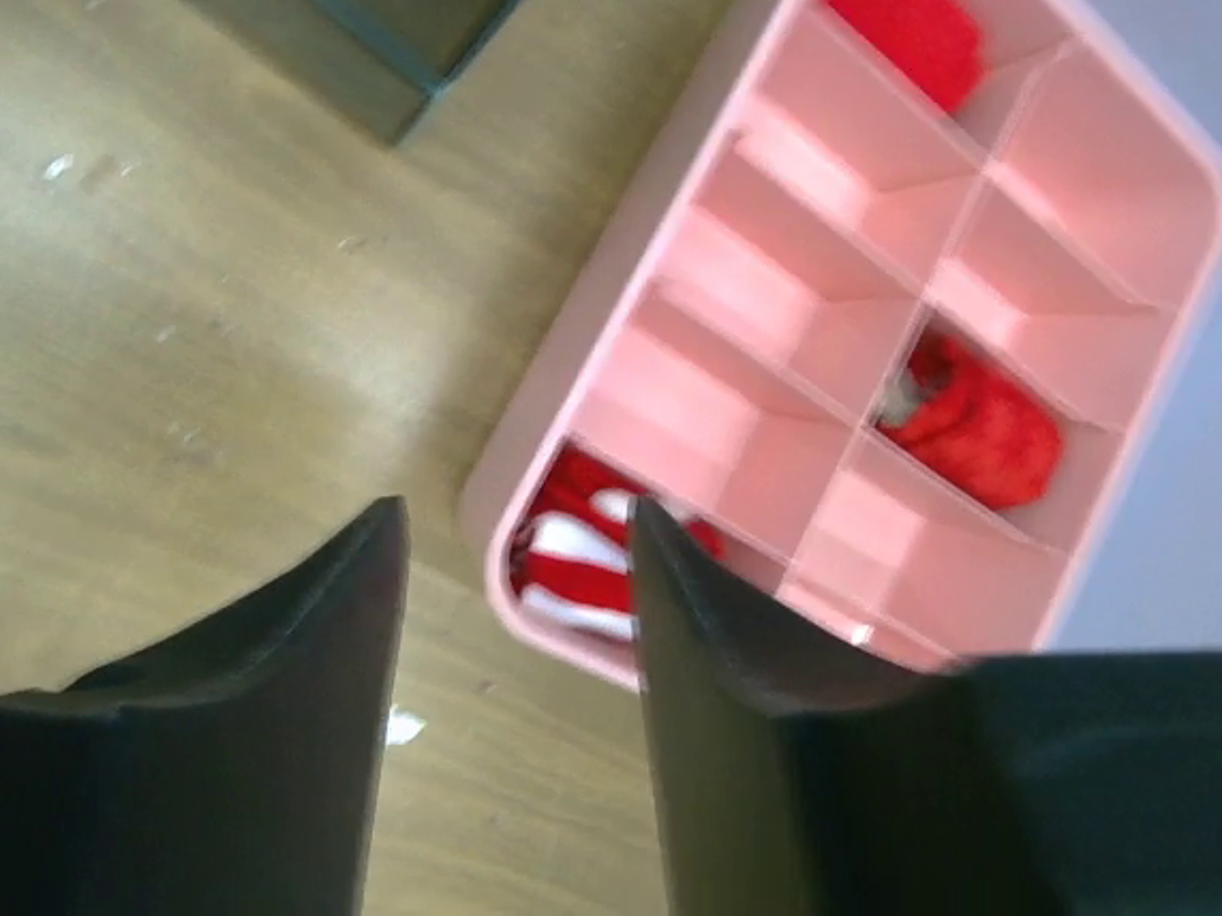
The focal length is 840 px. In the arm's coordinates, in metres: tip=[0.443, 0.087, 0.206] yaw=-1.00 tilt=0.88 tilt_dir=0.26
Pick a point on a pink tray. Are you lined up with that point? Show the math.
Pink tray: pixel (812, 215)
Where the gripper would land if lowered vertically: (363, 438)
Error right in the picture: about 0.159 m
Error up in the picture: about 0.083 m
Picture right, in the arm's axes = (cos(yaw), sin(yaw)) = (cos(-1.00), sin(-1.00)) = (0.540, -0.841)
Picture up, in the arm's axes = (-sin(yaw), cos(yaw)) = (0.841, 0.540)
Move = error right * picture right + error up * picture up = 0.159 * (0.540, -0.841) + 0.083 * (0.841, 0.540) = (0.156, -0.089) m
Goal = tip + move = (0.443, 0.087) + (0.156, -0.089) = (0.599, -0.002) m
Distance to move = sqrt(0.156^2 + (-0.089)^2) = 0.180 m
Lined up (within 0.02 m)? 0.180 >= 0.02, so no
